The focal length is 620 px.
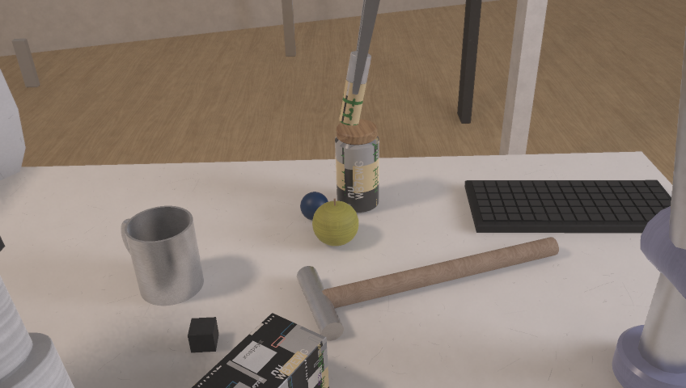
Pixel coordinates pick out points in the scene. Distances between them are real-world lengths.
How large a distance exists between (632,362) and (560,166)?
1.571 feet

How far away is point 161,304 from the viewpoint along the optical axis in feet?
2.506

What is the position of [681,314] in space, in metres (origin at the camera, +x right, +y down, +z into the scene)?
(0.314, 0.111, 0.573)

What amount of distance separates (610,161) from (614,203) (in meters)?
0.171

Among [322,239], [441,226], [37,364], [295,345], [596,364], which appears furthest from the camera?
[441,226]

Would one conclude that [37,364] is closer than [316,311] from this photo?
Yes

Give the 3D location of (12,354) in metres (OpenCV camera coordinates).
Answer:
(-0.152, 0.074, 0.285)

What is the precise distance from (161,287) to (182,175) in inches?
13.20

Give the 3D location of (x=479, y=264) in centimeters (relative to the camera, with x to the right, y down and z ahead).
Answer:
(17.3, 9.0, 78.7)

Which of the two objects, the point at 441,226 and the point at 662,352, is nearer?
the point at 662,352

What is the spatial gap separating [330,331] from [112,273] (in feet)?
1.053

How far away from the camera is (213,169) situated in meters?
1.065

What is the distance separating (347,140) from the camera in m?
0.870

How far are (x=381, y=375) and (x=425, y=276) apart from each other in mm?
155

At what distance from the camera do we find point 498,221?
2.889ft

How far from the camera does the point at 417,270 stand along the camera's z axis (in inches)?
30.40

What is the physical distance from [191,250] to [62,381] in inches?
17.81

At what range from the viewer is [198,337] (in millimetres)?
683

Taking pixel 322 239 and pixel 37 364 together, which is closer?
pixel 37 364

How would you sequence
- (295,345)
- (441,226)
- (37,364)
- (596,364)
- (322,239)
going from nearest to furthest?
(37,364) < (295,345) < (596,364) < (322,239) < (441,226)

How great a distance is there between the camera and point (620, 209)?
0.894m

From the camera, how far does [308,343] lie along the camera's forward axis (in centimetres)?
60.1

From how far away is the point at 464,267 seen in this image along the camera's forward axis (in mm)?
782
